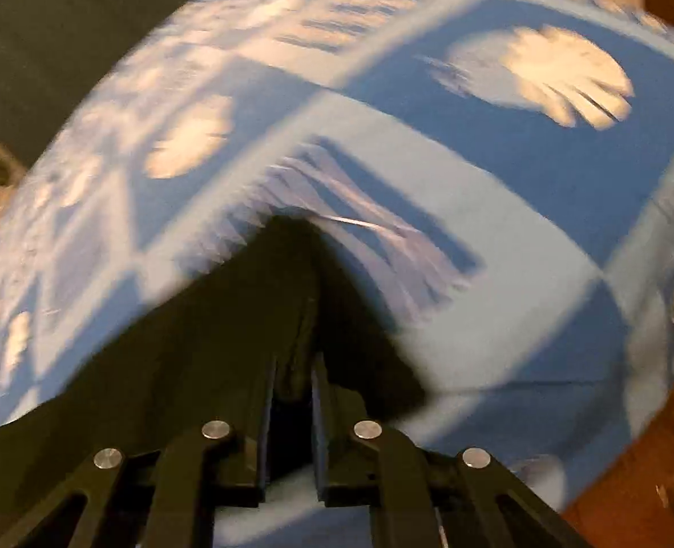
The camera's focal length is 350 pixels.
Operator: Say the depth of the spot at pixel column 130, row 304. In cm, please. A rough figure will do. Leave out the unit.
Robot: 26
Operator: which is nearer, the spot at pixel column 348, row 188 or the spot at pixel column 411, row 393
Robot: spot at pixel column 411, row 393
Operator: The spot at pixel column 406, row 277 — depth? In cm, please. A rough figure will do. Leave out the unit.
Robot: 17
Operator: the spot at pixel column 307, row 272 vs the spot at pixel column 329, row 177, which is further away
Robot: spot at pixel column 329, row 177
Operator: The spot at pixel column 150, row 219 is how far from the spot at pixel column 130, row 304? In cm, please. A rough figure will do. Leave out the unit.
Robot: 9
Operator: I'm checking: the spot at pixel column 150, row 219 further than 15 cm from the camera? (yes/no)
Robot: yes
